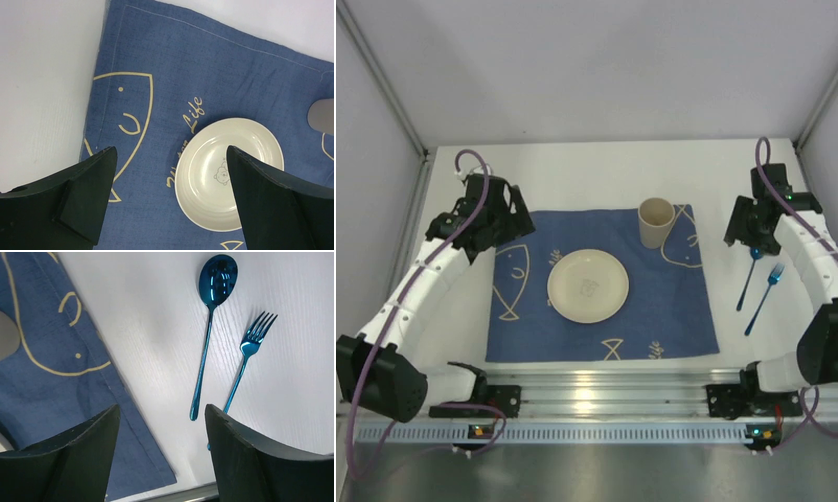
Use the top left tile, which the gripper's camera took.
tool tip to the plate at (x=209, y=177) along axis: 7.8 cm
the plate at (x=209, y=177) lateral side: Right
